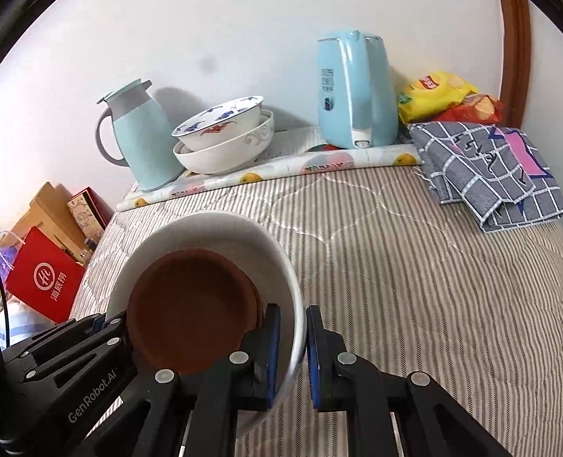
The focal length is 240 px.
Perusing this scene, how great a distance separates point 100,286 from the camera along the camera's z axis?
330 millimetres

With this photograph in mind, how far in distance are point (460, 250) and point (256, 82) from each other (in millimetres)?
478

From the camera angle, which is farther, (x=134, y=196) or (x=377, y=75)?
(x=134, y=196)

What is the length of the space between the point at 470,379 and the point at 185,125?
1.946ft

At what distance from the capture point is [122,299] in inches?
4.80

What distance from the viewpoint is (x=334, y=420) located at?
15.1 cm

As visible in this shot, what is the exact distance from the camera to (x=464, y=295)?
0.190 metres

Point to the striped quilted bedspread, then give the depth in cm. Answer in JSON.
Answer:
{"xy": [425, 277], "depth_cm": 21.8}

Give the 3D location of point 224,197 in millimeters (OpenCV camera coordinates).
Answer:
(-93, -51, 386)

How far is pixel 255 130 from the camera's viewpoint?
1.171ft

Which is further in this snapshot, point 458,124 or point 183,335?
point 458,124

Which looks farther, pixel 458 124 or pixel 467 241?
pixel 458 124

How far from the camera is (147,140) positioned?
40.6 centimetres

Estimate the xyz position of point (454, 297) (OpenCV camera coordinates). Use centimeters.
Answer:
(17.9, 6.8, 19.3)

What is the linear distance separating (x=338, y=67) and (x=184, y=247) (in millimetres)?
332

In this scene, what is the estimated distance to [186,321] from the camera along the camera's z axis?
0.121 m

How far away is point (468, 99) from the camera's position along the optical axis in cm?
28.8

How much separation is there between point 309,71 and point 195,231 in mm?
443
